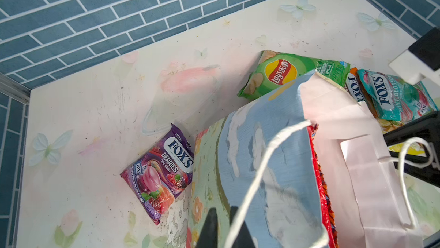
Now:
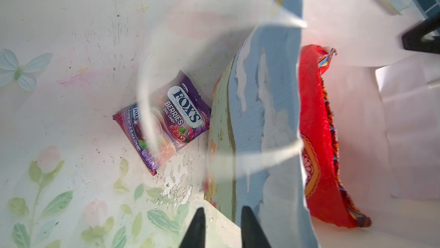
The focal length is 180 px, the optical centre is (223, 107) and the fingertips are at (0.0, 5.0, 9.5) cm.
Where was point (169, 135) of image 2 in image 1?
[166, 184]
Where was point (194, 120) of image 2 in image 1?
[187, 165]
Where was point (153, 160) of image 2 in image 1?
[155, 210]
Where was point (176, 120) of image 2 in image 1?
[171, 168]
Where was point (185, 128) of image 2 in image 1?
[180, 175]
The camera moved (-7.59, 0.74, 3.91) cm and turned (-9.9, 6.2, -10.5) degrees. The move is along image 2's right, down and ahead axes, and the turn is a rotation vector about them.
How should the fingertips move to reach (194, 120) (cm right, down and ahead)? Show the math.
Same point in image 1: (187, 165)
Lens distortion: small
With the camera's turn undone = (187, 165) rotated by (9.9, -6.2, 10.5) degrees = (161, 124)
Shift in x = 161 - 194 = -33 px
Pixels from centre = 161 - 223 = -62 px
Depth = (focal length * move right - pixels from centre * move ahead) / shift = (180 * (-7.59) - (-62) * 3.91) / (-33) = (-1366.2 - (-242.42)) / (-33) = -1123.78 / (-33) = 34.1 cm
Right of the camera: about -5.5 cm
Down from the camera: about 2.3 cm
From the fingertips = (right, down, depth) - fingertips = (-5.5, 2.3, 34.1) - (0.0, 5.0, 9.5) = (-5.5, -2.7, 24.6) cm
Would closing now pinch that exact spot? no
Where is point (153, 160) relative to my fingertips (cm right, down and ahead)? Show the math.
Same point in image 1: (155, 210)
Lens distortion: small
With the camera's turn undone = (155, 210) rotated by (9.9, -6.2, 10.5) degrees = (123, 161)
Shift in x = 123 - 153 = -30 px
Pixels from centre = 123 - 223 = -100 px
Depth = (focal length * move right - pixels from centre * move ahead) / shift = (180 * (-7.59) - (-100) * 3.91) / (-30) = (-1366.2 - (-391)) / (-30) = -975.2 / (-30) = 32.5 cm
Right of the camera: about -12.5 cm
Down from the camera: about 9.0 cm
From the fingertips = (right, down, depth) - fingertips = (-12.5, 9.0, 32.5) - (0.0, 5.0, 9.5) = (-12.5, 4.0, 23.0) cm
Would closing now pinch that exact spot? no
